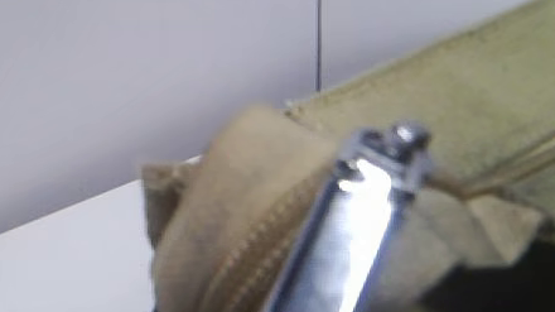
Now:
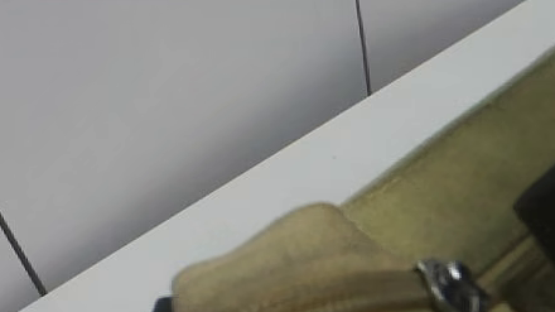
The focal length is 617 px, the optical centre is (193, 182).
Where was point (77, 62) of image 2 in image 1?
[25, 10]
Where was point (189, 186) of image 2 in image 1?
[124, 169]
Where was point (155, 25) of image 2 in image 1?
out of view
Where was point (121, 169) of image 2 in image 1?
[55, 137]
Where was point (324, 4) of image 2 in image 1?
[287, 9]
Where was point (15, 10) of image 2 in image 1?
out of view
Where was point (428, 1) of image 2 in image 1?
[384, 29]
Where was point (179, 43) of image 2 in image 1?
[136, 15]
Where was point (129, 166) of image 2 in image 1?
[63, 135]
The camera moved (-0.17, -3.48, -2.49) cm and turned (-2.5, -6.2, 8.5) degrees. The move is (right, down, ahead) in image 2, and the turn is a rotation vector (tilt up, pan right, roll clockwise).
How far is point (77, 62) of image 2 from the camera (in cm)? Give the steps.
Same point in image 1: (25, 10)
Lens distortion: small
Corrected for the turn = (25, 10) rotated by (2.5, 6.2, -8.5) degrees = (68, 7)
Parallax in y = 7 - 62 = -55 px
Pixels from centre = 7 - 182 = -175 px
Depth = (focal length · move down - pixels from centre · move ahead) / parallax = (617 · (-3.48) - (-175) · (-2.49)) / (-55) = (-2147.16 - 435.75) / (-55) = -2582.91 / (-55) = 47.0 cm
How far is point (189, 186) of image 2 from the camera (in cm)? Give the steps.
Same point in image 1: (124, 169)
Lens distortion: small
Corrected for the turn = (124, 169) rotated by (2.5, 6.2, -8.5) degrees = (188, 148)
Parallax in y = 148 - 186 = -38 px
Pixels from centre = 148 - 182 = -34 px
Depth = (focal length · move down - pixels from centre · move ahead) / parallax = (617 · (-3.48) - (-34) · (-2.49)) / (-38) = (-2147.16 - 84.66) / (-38) = -2231.82 / (-38) = 58.7 cm
